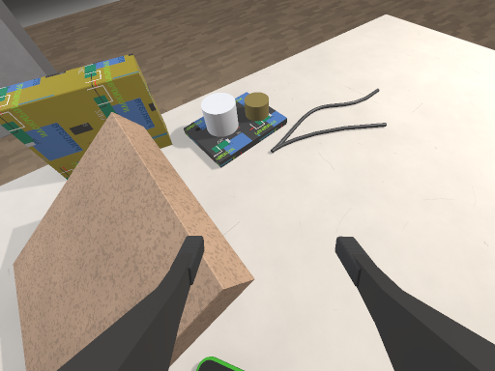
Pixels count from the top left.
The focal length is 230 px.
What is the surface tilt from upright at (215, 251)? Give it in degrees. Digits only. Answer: 33
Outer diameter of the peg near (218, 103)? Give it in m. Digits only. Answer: 0.046
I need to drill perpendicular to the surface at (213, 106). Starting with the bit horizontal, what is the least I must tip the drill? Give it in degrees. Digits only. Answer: 90
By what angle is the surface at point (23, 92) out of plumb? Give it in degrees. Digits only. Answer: 90
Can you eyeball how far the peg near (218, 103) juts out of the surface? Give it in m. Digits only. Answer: 0.039
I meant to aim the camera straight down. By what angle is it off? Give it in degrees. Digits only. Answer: 35
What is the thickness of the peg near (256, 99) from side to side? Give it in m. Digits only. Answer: 0.035
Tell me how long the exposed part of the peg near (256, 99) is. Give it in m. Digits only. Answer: 0.024
